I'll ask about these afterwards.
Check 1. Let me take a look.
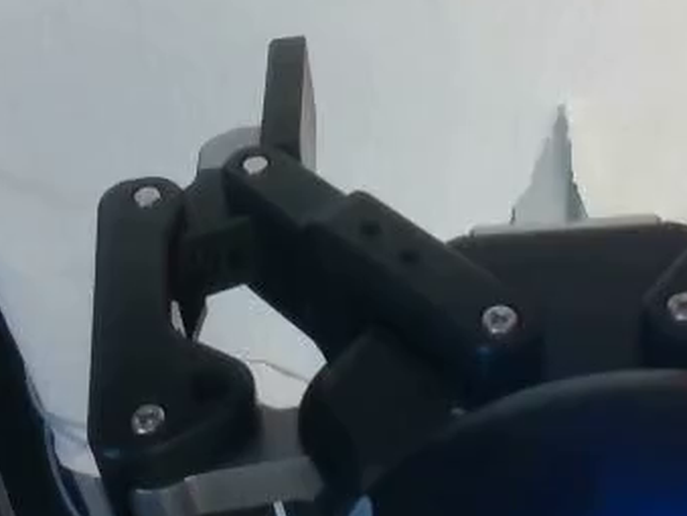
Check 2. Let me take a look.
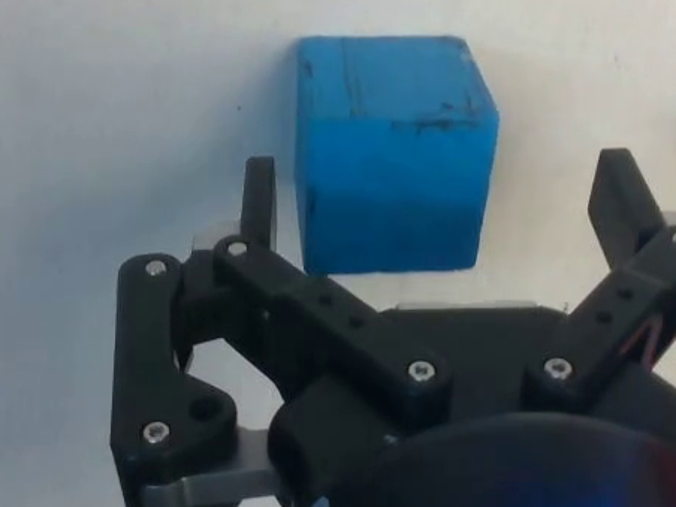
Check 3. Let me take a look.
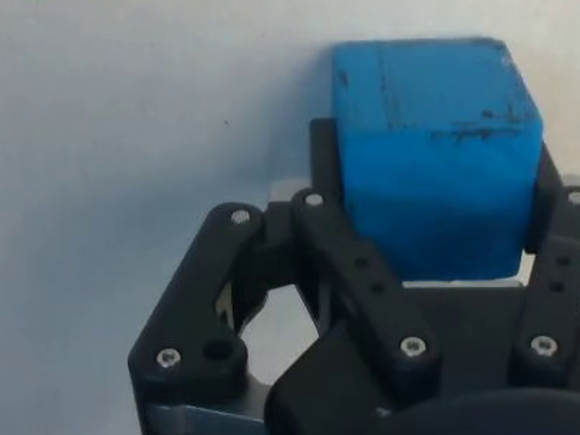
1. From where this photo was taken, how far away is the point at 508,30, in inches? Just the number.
10.4
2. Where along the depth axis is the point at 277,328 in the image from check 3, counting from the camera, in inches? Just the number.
12.7
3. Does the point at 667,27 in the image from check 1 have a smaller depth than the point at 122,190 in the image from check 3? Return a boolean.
False
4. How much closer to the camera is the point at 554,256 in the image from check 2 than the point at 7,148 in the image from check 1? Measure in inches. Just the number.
16.1
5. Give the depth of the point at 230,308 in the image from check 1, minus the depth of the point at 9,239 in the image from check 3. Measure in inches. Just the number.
21.0
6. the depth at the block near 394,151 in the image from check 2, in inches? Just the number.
9.4
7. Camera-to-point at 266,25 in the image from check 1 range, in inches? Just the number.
25.9
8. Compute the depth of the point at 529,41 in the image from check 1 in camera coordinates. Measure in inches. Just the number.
25.8
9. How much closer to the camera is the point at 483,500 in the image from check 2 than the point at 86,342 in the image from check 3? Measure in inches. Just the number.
8.4
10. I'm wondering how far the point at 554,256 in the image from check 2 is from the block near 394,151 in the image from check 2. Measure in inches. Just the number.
4.4
